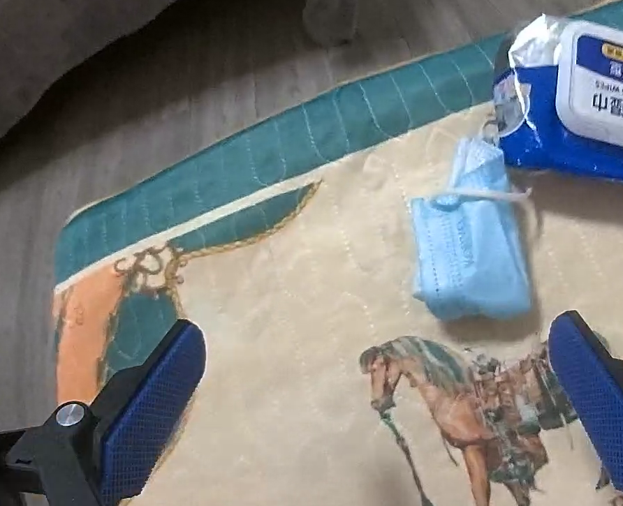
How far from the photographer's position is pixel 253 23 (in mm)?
682

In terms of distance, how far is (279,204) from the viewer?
0.232 metres

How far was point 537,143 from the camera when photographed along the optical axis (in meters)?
0.169

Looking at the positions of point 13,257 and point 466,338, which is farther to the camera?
point 13,257

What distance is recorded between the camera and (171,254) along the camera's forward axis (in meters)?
0.243

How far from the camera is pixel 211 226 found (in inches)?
9.47

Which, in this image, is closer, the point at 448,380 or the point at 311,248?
the point at 448,380

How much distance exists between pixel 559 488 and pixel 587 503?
0.055ft

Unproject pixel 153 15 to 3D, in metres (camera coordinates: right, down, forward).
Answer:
(-0.257, -0.349, 0.556)

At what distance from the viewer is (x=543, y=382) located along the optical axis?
0.165m

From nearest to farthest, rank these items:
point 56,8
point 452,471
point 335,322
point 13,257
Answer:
point 452,471
point 335,322
point 56,8
point 13,257

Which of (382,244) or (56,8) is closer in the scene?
(382,244)

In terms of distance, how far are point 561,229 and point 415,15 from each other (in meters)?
0.533

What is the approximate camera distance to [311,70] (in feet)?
1.945

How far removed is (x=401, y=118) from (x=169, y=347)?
17.8 centimetres

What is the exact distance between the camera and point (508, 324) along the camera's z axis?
17.9 cm

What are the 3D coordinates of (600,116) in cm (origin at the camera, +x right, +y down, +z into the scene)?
(13.2, -6.1, 15.8)

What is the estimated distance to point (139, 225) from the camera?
0.843 feet

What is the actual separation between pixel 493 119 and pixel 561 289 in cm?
9.8

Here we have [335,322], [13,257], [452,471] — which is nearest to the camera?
[452,471]

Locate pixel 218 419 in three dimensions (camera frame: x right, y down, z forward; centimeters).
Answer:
(-5.0, 8.6, 20.8)

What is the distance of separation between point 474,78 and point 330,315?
15.2 cm

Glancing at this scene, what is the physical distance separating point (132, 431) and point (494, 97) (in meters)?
0.206
